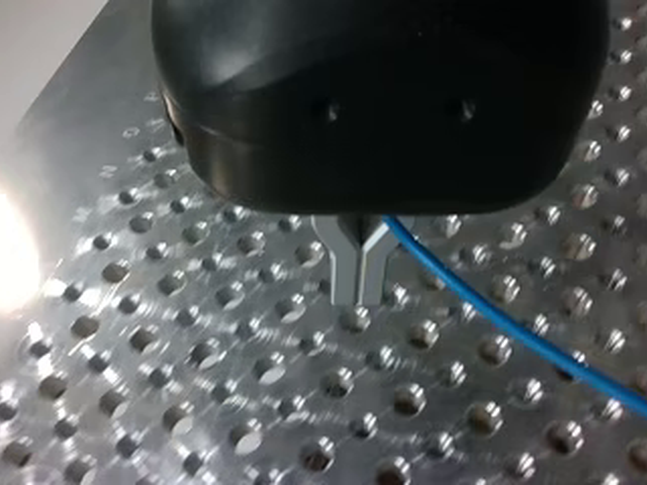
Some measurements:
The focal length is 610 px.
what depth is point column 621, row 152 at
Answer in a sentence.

Point column 621, row 152 is at a depth of 0.21 m.

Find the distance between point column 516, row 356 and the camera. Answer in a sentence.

Looking through the camera, point column 516, row 356 is about 0.17 m away.

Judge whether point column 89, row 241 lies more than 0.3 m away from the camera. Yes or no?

no

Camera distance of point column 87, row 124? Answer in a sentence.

The distance between the lens and point column 87, row 124 is 0.24 m.

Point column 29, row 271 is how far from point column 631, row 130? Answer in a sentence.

The estimated distance from point column 29, row 271 to point column 631, row 130 is 0.21 m.

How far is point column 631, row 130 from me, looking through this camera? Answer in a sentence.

The camera is separated from point column 631, row 130 by 0.22 m.

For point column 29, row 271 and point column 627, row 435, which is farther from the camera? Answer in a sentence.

Between point column 29, row 271 and point column 627, row 435, the object deeper in the scene is point column 29, row 271.

